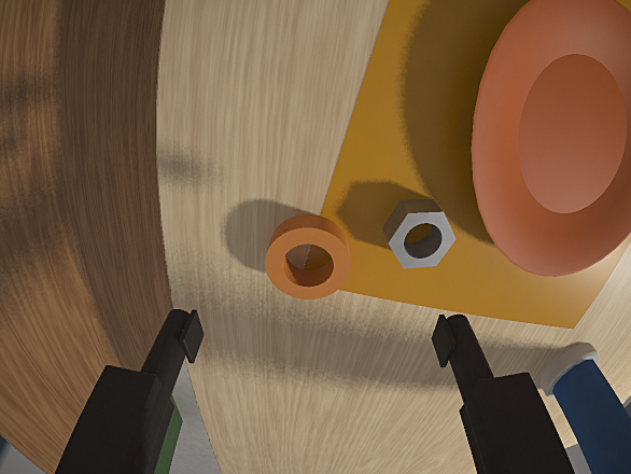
Between pixel x=19, y=266 and the nut seen at x=428, y=245, what's closest to the camera?
Answer: The nut seen at x=428, y=245
Could you estimate how far the plate seen at x=569, y=131 is from the camera? A rough figure will do.
Answer: 162mm
Guess how far pixel x=462, y=196 is from the lens. A rough figure will do.
Answer: 192mm
